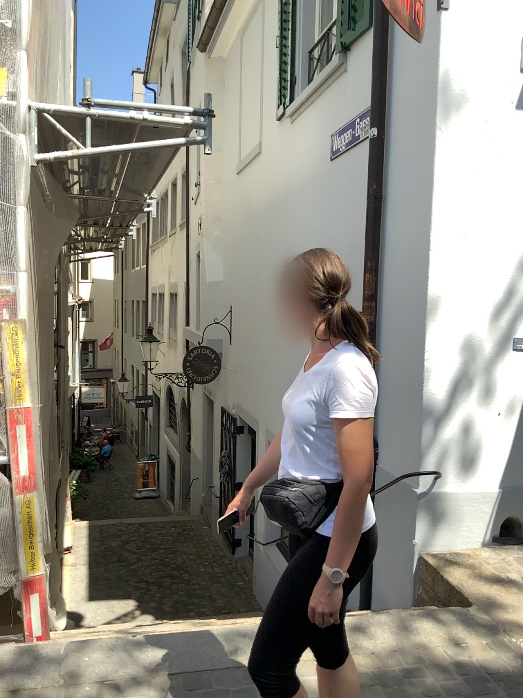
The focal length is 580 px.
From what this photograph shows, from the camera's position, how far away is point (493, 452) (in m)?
3.48

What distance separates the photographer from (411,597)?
3.51 metres

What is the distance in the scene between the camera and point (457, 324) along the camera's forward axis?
339 centimetres

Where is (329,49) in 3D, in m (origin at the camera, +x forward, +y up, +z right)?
(4.52, 2.32, 0.52)

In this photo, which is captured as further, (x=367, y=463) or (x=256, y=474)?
(x=256, y=474)

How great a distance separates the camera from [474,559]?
3355mm

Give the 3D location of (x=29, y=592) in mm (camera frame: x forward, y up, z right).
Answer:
(3373, -1420, -1351)

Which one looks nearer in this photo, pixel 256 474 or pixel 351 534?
pixel 351 534

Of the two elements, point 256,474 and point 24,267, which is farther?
point 24,267

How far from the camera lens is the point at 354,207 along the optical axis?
14.2ft

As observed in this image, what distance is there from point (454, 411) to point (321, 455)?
7.10 feet

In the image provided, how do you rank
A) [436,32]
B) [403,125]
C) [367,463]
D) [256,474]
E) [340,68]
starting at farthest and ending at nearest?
[340,68] > [403,125] > [436,32] > [256,474] > [367,463]

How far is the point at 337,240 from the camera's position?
4438mm

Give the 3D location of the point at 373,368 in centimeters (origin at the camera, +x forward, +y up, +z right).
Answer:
(145, -5, 28)

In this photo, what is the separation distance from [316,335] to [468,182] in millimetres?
2200

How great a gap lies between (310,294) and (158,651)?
1734mm

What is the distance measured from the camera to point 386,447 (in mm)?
3836

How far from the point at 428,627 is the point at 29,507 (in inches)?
88.9

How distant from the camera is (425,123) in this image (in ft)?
11.1

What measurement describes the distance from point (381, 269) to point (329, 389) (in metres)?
2.50

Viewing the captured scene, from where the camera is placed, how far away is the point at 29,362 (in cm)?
335

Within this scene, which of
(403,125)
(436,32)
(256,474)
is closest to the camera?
(256,474)

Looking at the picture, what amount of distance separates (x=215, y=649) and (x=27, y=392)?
69.7 inches
